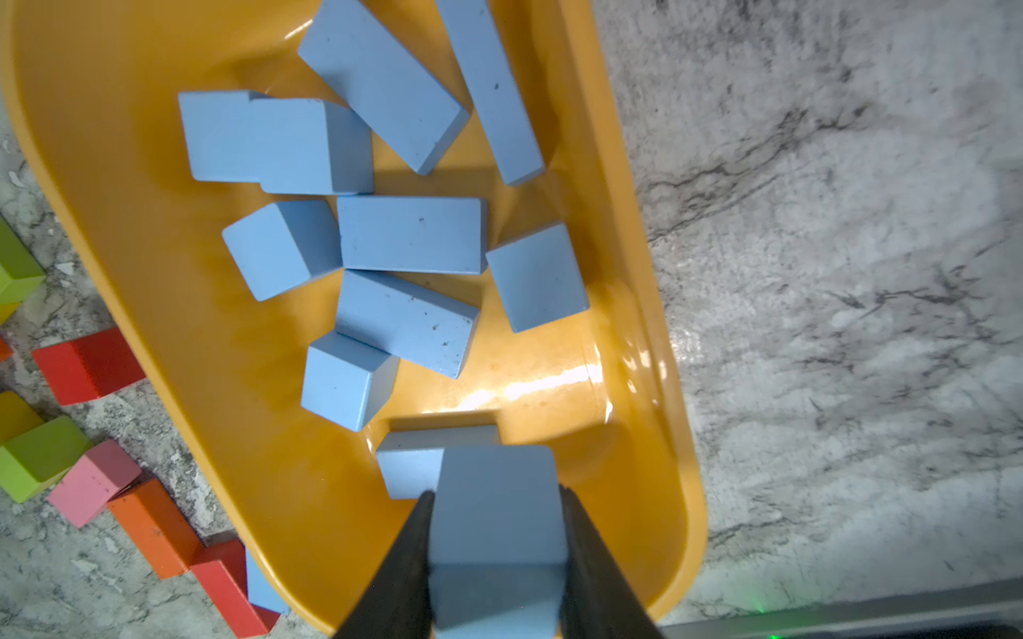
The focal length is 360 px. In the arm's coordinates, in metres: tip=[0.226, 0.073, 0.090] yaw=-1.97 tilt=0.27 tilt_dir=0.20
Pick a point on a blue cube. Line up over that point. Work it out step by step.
Blue cube: pixel (534, 267)
Where the gripper would land: (501, 514)
Offset right in the picture ≈ 0.005 m
Offset up in the picture ≈ 0.056 m
Picture right, in the arm's axes = (cos(yaw), sin(yaw)) = (cos(-1.97), sin(-1.97)) = (-0.389, -0.921)
Picture up, in the arm's axes = (-sin(yaw), cos(yaw)) = (0.921, -0.389)
Move = offset right × picture right + offset up × picture up = 0.005 × (-0.389, -0.921) + 0.056 × (0.921, -0.389) = (0.050, -0.026) m
New position = tip + move = (0.226, 0.073) + (0.050, -0.026) = (0.276, 0.047) m
Length of the move = √(0.050² + (-0.026)²) = 0.056 m
Already lined up (within 0.02 m)? 0.056 ≥ 0.02, so no
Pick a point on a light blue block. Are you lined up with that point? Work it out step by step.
Light blue block: pixel (399, 234)
Where the gripper would land: (501, 514)
Offset right in the picture ≈ -0.050 m
Offset up in the picture ≈ 0.066 m
Picture right, in the arm's axes = (cos(yaw), sin(yaw)) = (cos(-1.97), sin(-1.97)) = (-0.389, -0.921)
Picture up, in the arm's axes = (-sin(yaw), cos(yaw)) = (0.921, -0.389)
Move = offset right × picture right + offset up × picture up = -0.050 × (-0.389, -0.921) + 0.066 × (0.921, -0.389) = (0.080, 0.020) m
New position = tip + move = (0.226, 0.073) + (0.080, 0.020) = (0.306, 0.093) m
Length of the move = √(0.080² + 0.020²) = 0.082 m
Lined up (within 0.02 m)? 0.082 ≥ 0.02, so no
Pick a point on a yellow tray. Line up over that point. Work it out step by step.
Yellow tray: pixel (577, 382)
Where the gripper would land: (501, 514)
Offset right in the picture ≈ 0.024 m
Offset up in the picture ≈ 0.002 m
Picture right, in the arm's axes = (cos(yaw), sin(yaw)) = (cos(-1.97), sin(-1.97)) = (-0.389, -0.921)
Picture up, in the arm's axes = (-sin(yaw), cos(yaw)) = (0.921, -0.389)
Move = offset right × picture right + offset up × picture up = 0.024 × (-0.389, -0.921) + 0.002 × (0.921, -0.389) = (-0.007, -0.023) m
New position = tip + move = (0.226, 0.073) + (-0.007, -0.023) = (0.219, 0.050) m
Length of the move = √((-0.007)² + (-0.023)²) = 0.024 m
Already lined up (within 0.02 m)? 0.024 ≥ 0.02, so no
